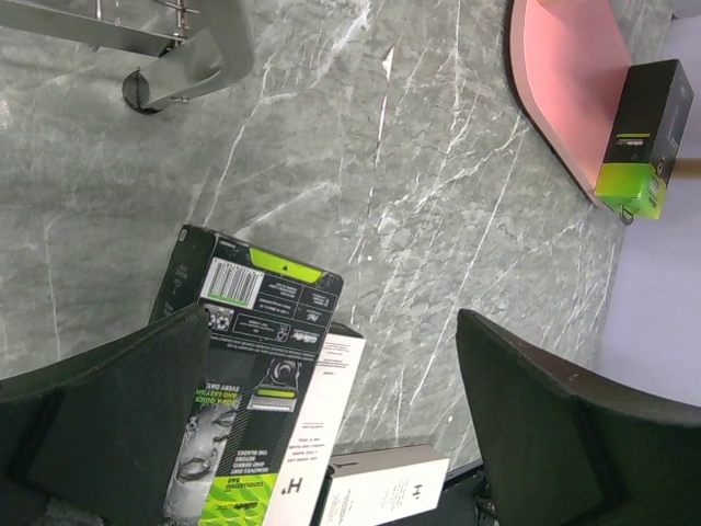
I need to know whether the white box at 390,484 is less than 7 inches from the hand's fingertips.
No

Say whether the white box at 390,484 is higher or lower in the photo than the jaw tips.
Lower

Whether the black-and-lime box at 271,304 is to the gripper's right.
No

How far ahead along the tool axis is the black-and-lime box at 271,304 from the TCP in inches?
2.5 inches

